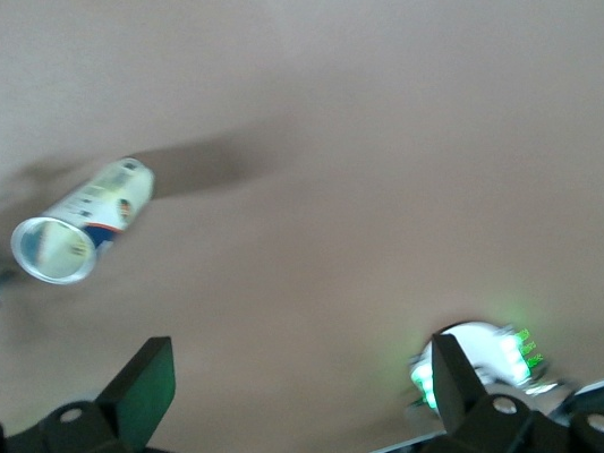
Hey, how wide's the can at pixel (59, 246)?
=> It's about 7.6 centimeters across.
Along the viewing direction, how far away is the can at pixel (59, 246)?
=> About 50.0 centimeters from the camera.
